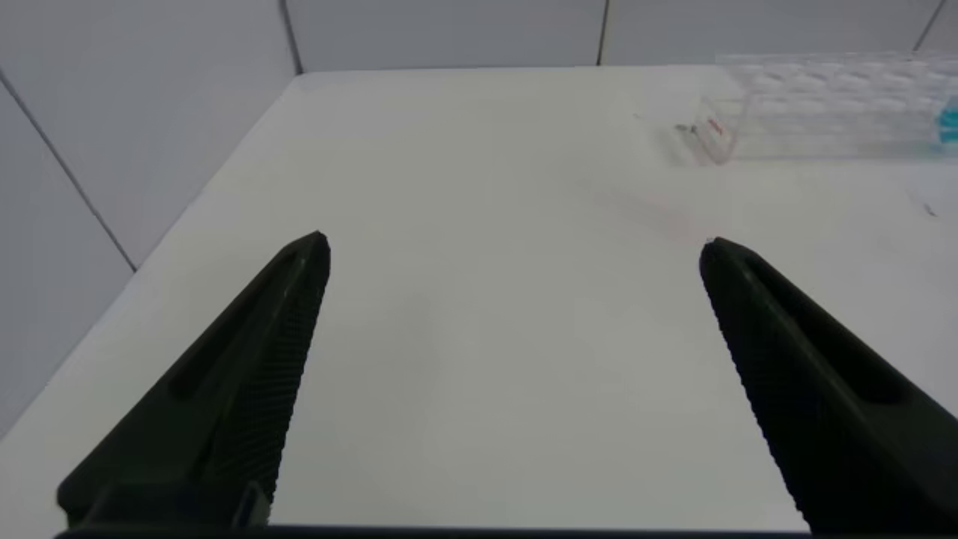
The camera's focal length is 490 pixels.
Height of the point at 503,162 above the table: 0 centimetres.
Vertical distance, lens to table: 23 centimetres.
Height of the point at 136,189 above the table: 5 centimetres.
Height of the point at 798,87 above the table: 5 centimetres.
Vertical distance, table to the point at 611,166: 0 centimetres.
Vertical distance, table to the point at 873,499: 16 centimetres.
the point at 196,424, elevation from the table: 17 centimetres.
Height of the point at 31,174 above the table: 9 centimetres.
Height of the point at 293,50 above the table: 3 centimetres.
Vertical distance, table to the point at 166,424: 17 centimetres.
